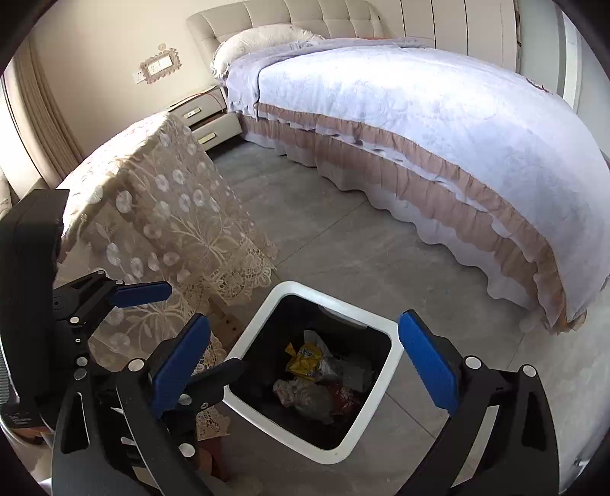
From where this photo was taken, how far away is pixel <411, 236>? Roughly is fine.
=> 701 mm.
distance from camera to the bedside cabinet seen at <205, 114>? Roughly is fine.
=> 1158 mm.
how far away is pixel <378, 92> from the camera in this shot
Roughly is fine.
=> 468 mm.
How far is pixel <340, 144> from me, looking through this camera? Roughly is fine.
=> 725 mm.
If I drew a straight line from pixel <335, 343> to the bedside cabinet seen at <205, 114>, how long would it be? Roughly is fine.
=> 1403 mm.
